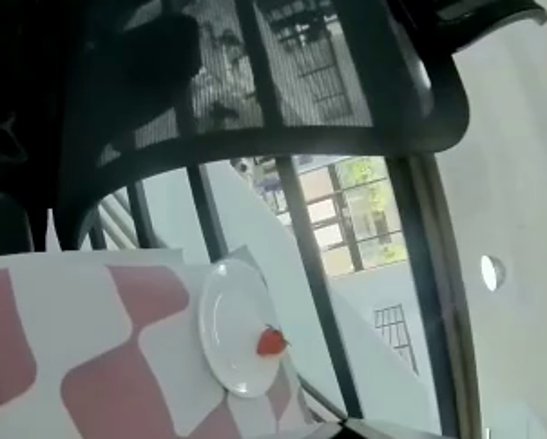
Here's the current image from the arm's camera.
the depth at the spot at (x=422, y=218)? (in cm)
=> about 39.9 centimeters
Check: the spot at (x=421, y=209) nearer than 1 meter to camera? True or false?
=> true
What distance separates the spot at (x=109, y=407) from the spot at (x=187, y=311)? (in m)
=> about 0.116 meters
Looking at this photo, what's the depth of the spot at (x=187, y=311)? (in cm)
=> about 25.6 centimeters
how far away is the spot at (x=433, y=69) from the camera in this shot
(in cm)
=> about 28.4 centimeters
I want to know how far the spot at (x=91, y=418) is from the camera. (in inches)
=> about 5.3 inches
